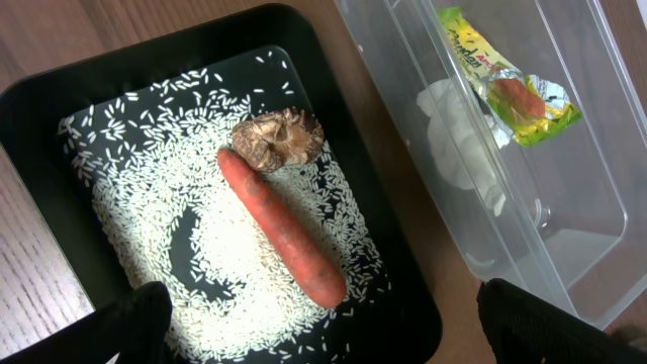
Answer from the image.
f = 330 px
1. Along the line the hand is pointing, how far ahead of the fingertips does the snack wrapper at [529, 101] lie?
about 16.1 centimetres
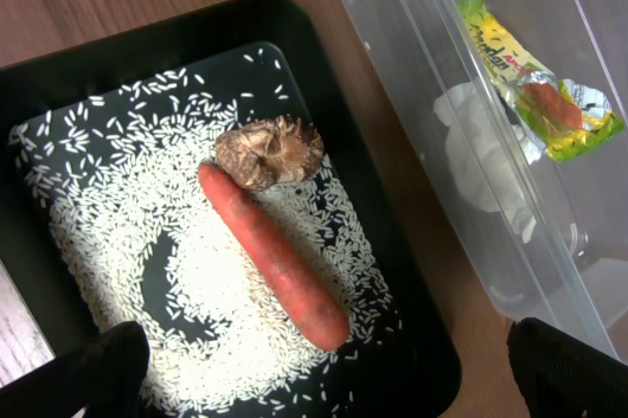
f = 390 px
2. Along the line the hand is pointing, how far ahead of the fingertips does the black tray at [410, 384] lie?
about 11.4 centimetres
